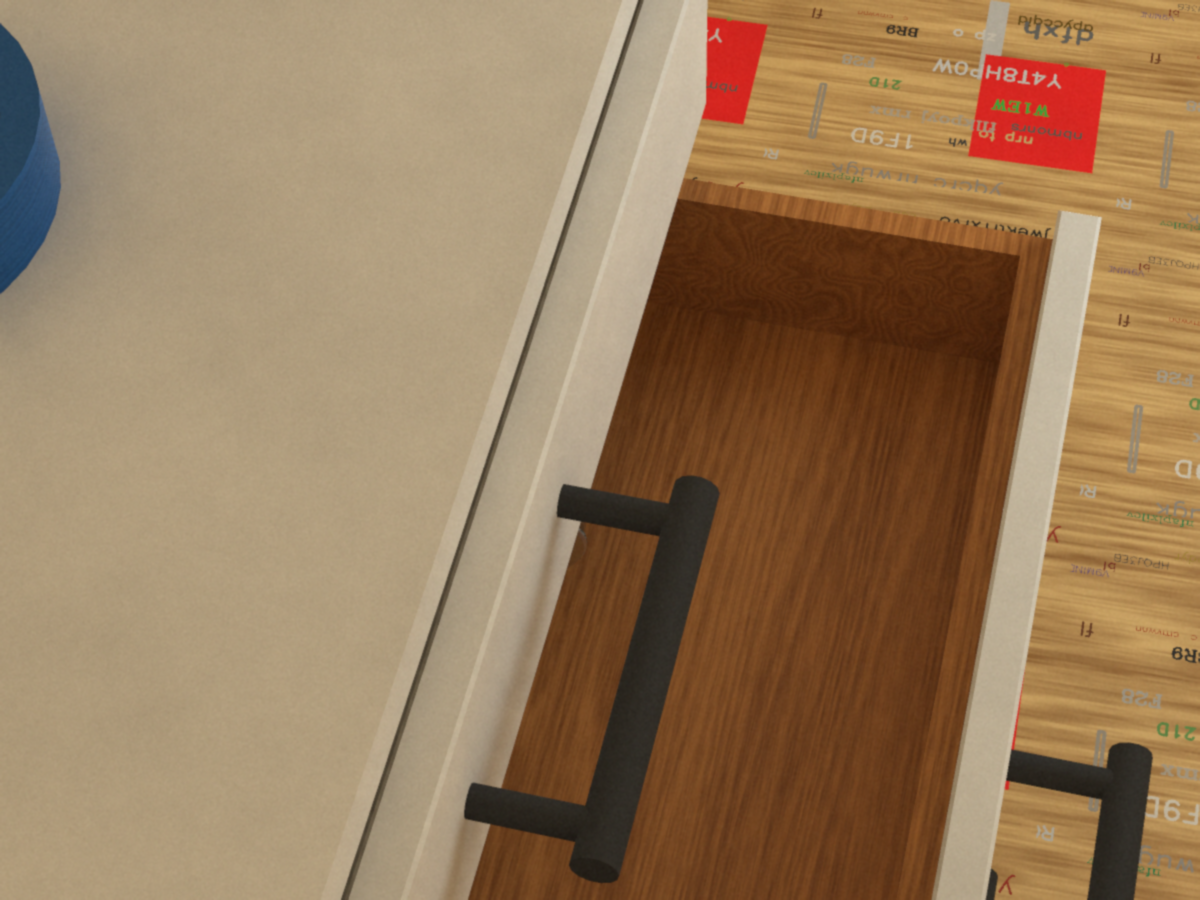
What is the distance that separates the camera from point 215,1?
0.624 m

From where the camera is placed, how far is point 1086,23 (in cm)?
119.3

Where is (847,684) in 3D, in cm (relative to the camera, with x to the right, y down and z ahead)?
(6.7, 6.3, 68.9)

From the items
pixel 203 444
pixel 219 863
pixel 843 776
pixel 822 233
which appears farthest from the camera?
pixel 822 233

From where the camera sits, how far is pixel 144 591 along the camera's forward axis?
524 millimetres

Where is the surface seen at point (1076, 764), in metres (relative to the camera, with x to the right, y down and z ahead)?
(0.119, 0.078, 0.636)

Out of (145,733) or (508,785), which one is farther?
(508,785)

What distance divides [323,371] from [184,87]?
0.309 feet

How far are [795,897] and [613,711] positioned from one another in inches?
4.78

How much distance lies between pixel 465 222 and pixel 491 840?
0.572 ft

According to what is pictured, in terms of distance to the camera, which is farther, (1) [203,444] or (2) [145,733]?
(1) [203,444]

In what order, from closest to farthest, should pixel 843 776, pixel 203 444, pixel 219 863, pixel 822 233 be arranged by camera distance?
pixel 219 863 → pixel 203 444 → pixel 843 776 → pixel 822 233

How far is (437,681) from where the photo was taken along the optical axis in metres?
0.529

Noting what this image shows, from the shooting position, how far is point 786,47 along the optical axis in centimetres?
118.8

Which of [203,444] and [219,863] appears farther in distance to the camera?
[203,444]

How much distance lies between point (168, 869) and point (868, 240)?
0.315 meters

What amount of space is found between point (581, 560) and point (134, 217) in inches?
7.29

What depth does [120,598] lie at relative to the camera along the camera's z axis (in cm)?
52.3

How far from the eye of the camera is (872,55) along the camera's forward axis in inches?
46.62

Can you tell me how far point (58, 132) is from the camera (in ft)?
1.967

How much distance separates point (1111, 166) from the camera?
1.140m

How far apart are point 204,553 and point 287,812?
6.4cm

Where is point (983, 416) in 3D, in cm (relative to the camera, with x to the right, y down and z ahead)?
(11.1, -1.0, 74.0)
